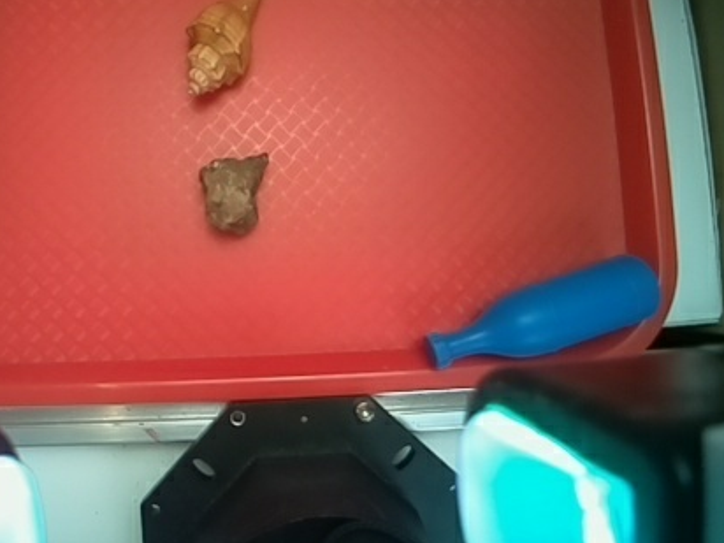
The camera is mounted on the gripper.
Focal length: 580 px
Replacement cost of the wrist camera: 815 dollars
Operator: I need to know if the red plastic tray located at (41, 348) is closer than 100 mm to the camera. Return a boolean.
Robot: False
Operator: Along the viewing direction, how far away is the point at (14, 37) (mm)? Number only.
Robot: 259
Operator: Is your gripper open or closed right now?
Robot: It looks open.
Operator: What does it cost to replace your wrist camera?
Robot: Replacing the wrist camera costs 815 dollars.
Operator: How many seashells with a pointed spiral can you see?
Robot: There is one spiral seashell.
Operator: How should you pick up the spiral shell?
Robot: Gently, without squeezing hard.
